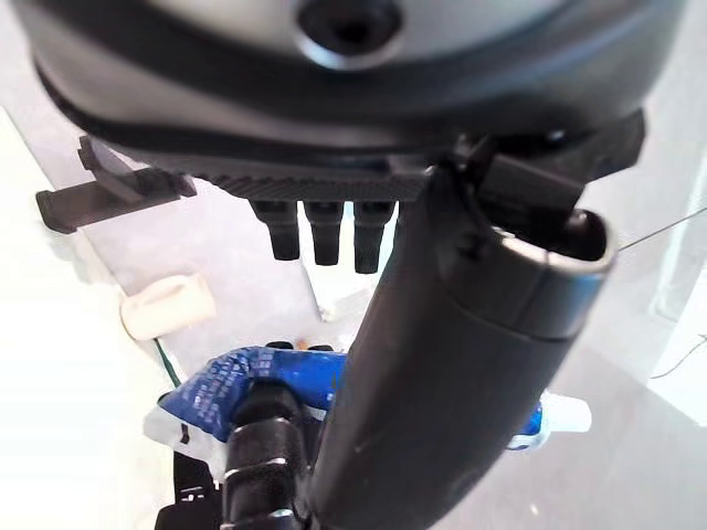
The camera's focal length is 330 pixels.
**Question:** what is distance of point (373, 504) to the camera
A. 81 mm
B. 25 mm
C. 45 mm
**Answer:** A

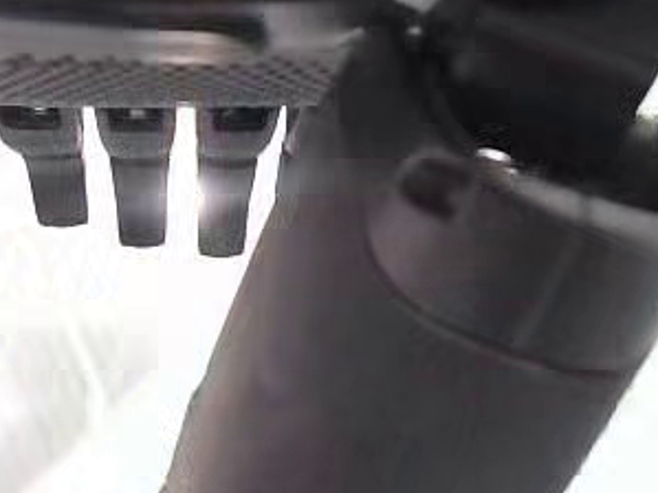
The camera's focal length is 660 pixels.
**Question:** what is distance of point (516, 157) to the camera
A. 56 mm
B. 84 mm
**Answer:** A

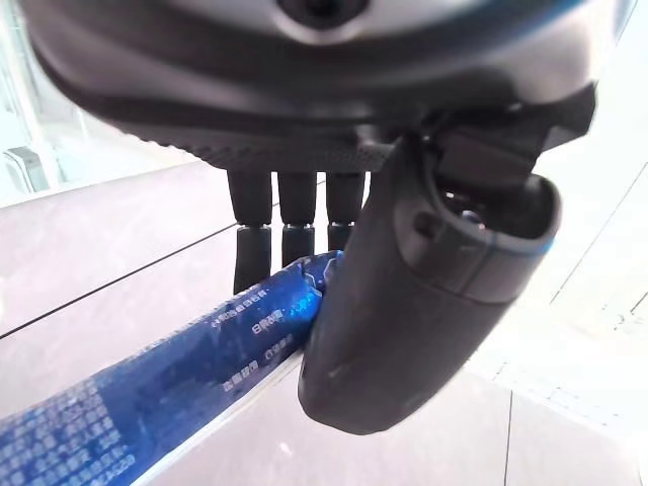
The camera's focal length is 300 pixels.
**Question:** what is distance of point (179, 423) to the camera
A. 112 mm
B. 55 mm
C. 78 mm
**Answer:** C

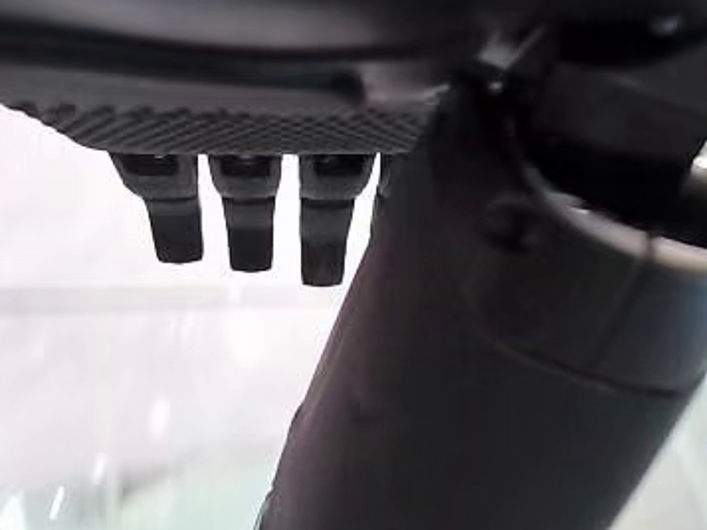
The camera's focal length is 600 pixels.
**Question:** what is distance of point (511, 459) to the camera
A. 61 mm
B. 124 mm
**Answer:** A

